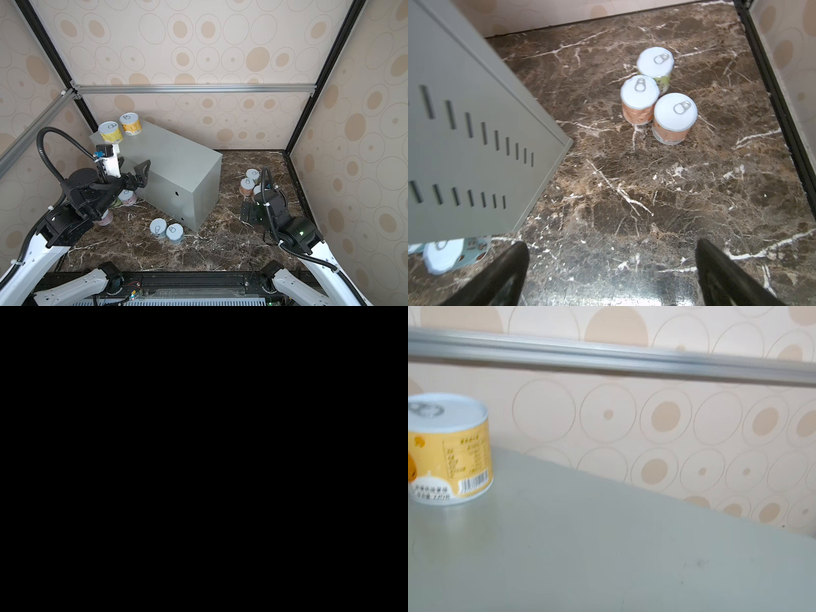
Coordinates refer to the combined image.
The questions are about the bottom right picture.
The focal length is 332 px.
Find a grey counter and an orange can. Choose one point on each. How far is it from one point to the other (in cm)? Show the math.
Grey counter: at (619, 578), depth ≈ 23.9 cm
Orange can: at (442, 450), depth ≈ 25.4 cm
Gap in the image plane ≈ 16.3 cm
Depth gap = 25.4 - 23.9 = 1.5 cm
Straight-line distance = sqrt(gap in the image plane^2 + depth gap^2) = sqrt(16.3^2 + 1.5^2) = 16.4 cm
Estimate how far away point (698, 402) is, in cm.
63.1
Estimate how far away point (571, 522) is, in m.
0.283
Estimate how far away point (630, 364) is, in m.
0.526
